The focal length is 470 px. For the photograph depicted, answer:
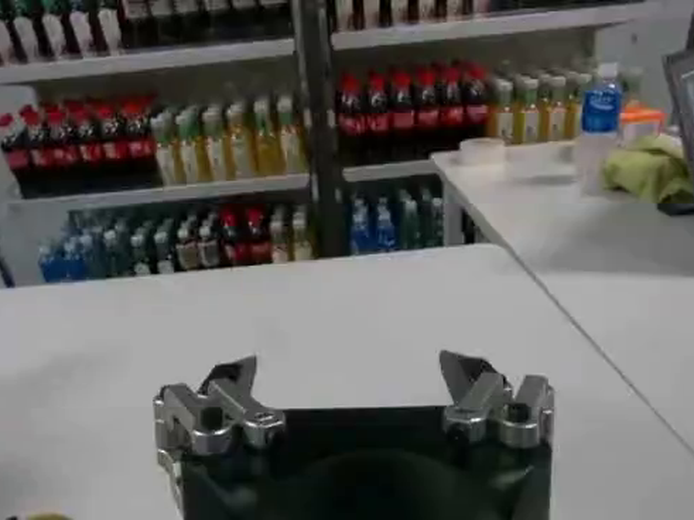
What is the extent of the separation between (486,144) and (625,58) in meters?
0.87

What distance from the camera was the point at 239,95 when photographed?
155.5 cm

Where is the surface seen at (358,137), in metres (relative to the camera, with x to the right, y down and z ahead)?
(0.032, -0.352, 1.359)

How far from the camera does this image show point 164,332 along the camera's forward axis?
51.5 cm

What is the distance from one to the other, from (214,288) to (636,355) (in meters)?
0.47

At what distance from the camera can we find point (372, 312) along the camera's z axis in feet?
1.71

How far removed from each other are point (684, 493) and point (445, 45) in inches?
58.47

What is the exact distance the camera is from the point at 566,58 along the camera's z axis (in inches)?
63.07

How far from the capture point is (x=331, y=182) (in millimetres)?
1285

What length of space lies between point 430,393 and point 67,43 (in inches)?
54.24

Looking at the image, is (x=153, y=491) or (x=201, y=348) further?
(x=201, y=348)

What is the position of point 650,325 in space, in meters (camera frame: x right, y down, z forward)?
(0.301, 0.065, 0.464)

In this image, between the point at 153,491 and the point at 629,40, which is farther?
the point at 629,40

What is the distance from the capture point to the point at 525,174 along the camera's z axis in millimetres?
969

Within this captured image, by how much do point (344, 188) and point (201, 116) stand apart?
1.551 feet

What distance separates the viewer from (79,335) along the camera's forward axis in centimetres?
52.1

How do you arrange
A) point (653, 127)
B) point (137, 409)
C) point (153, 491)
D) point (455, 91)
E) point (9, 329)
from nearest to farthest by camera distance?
1. point (153, 491)
2. point (137, 409)
3. point (9, 329)
4. point (653, 127)
5. point (455, 91)

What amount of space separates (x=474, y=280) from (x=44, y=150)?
130.4 cm

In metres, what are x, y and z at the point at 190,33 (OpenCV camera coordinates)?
(-0.425, -0.613, 1.264)

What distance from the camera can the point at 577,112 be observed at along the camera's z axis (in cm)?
135.0

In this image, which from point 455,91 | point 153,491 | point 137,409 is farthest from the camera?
point 455,91

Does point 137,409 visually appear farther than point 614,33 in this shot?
No

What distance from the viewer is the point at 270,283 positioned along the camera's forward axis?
60.3 cm
